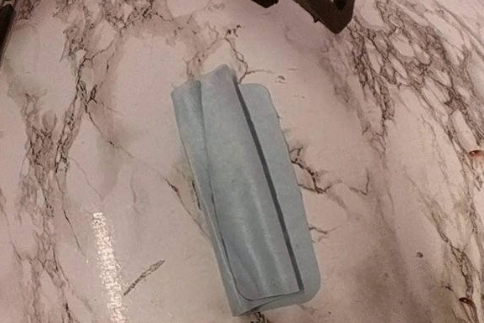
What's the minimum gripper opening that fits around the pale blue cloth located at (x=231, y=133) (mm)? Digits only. 55
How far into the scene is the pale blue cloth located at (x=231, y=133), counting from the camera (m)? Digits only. 0.167
